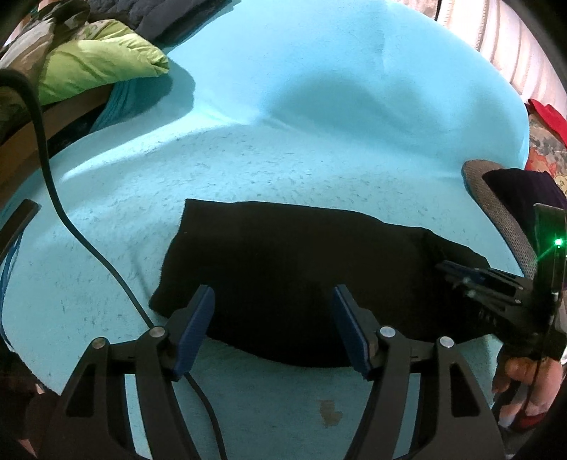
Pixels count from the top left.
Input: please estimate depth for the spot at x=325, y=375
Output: 0.133 metres.
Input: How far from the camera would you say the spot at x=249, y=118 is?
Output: 0.472 metres.
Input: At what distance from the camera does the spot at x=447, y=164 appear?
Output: 0.478 metres.
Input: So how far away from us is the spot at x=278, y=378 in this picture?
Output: 0.127 metres.
